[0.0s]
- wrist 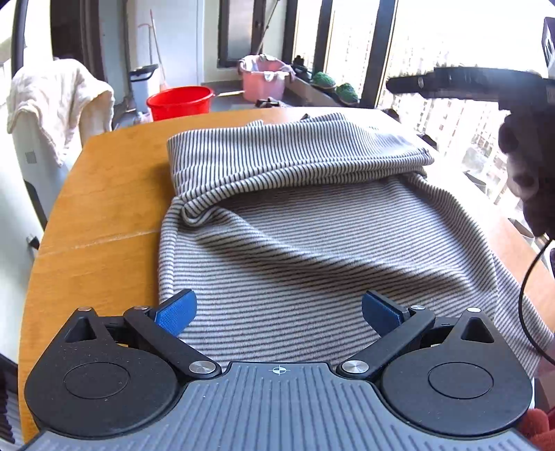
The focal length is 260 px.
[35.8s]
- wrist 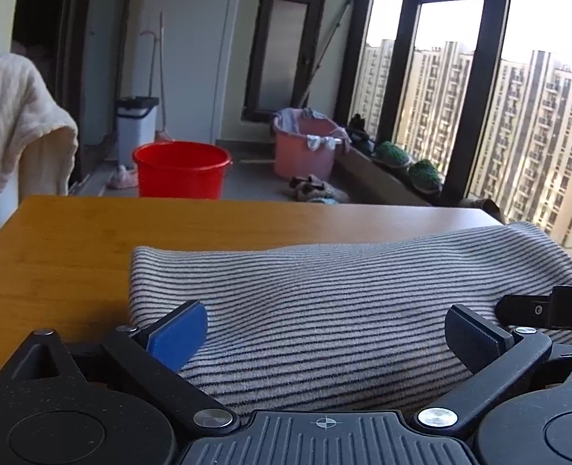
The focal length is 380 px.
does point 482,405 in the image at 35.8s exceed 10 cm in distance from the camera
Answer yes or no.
no
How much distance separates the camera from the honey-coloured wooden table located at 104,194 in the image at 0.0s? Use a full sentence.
From the look of it, the honey-coloured wooden table located at 104,194 in the image at 0.0s is 24.9 cm from the camera.
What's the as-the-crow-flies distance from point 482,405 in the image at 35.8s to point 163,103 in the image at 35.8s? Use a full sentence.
A straight line from point 482,405 in the image at 35.8s to point 163,103 in the image at 35.8s would be 228.4 cm long.
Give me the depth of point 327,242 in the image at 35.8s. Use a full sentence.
The camera's distance to point 327,242 in the image at 35.8s comes out to 35.3 cm.
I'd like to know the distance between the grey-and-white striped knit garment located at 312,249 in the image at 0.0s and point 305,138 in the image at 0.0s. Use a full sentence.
Point 305,138 in the image at 0.0s lies at a distance from the grey-and-white striped knit garment located at 312,249 in the image at 0.0s of about 11.8 cm.
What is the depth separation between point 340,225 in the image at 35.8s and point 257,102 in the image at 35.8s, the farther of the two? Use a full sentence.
With point 340,225 in the image at 35.8s set to zero depth, point 257,102 in the image at 35.8s sits at 208.3 cm.
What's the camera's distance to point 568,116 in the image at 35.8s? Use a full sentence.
Point 568,116 in the image at 35.8s lies at roughly 91.5 cm from the camera.
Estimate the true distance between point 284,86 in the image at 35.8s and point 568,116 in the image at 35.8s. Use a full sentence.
From point 284,86 in the image at 35.8s to point 568,116 in the image at 35.8s it is 189.0 cm.
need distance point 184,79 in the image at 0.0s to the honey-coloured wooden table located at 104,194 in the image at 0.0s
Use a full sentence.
In the real scene, point 184,79 in the image at 0.0s and the honey-coloured wooden table located at 104,194 in the image at 0.0s are separated by 232.1 cm, point to point.
